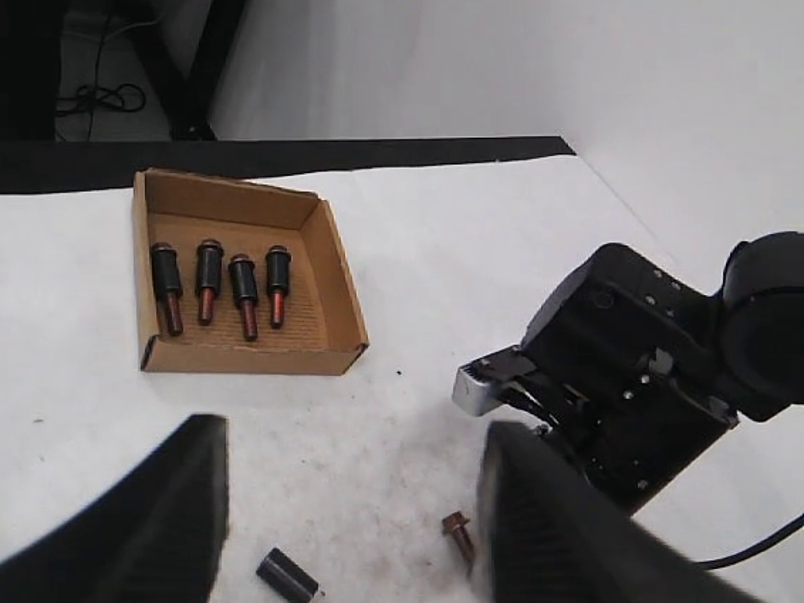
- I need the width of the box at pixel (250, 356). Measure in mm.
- roughly 159mm
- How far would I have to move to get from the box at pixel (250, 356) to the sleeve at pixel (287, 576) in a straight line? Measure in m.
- Around 0.140m, point to point.
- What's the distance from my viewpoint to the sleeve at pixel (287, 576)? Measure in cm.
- 39.5cm, roughly.
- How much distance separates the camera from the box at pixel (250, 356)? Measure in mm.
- Maybe 469mm.
